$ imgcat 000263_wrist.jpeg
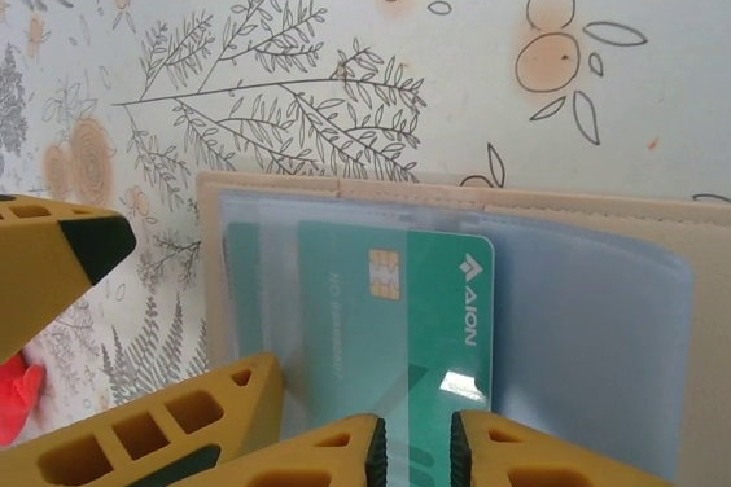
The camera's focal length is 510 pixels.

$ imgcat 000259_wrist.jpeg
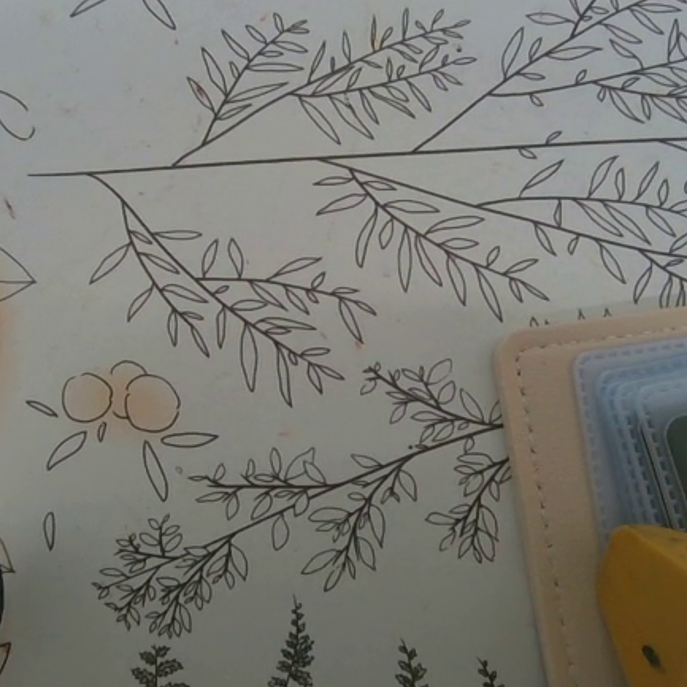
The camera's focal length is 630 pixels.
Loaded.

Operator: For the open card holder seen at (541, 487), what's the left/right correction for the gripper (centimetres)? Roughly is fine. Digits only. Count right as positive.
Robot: 4
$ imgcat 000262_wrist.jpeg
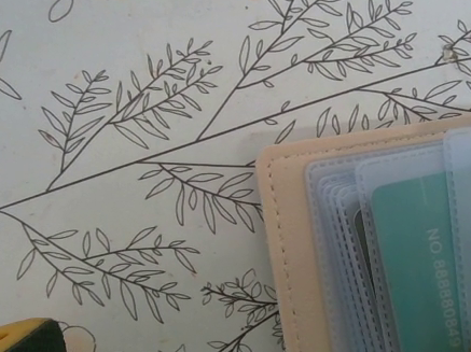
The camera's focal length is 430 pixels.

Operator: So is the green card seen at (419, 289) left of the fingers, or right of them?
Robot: right
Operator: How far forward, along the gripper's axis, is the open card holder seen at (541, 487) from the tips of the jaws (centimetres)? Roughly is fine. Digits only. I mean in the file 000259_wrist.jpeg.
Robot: 1
